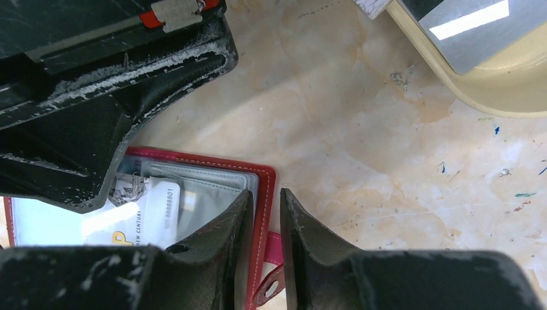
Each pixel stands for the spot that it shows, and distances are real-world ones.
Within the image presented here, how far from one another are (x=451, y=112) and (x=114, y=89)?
0.159 metres

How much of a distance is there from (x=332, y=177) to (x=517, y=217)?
114 mm

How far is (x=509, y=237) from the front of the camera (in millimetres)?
167

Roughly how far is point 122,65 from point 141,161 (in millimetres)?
94

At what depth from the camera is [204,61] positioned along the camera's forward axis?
3.02 inches

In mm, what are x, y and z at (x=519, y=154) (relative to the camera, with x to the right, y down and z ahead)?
(138, -2, 155)

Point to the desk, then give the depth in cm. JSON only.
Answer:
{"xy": [335, 128], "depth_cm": 15.4}

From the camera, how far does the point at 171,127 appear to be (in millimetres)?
156

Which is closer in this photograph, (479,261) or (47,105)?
(479,261)

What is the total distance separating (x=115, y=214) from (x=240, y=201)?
8.2 centimetres

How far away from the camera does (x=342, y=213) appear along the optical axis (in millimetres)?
166

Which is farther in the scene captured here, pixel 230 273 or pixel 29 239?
pixel 29 239

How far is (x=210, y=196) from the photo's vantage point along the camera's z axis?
0.152 m

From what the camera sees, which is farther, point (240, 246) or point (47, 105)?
point (240, 246)

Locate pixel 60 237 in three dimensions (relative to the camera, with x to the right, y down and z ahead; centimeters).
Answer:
(-12.4, 4.7, 16.1)

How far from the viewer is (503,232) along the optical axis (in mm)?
167

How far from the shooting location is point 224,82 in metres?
0.150

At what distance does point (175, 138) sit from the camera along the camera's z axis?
0.158 metres
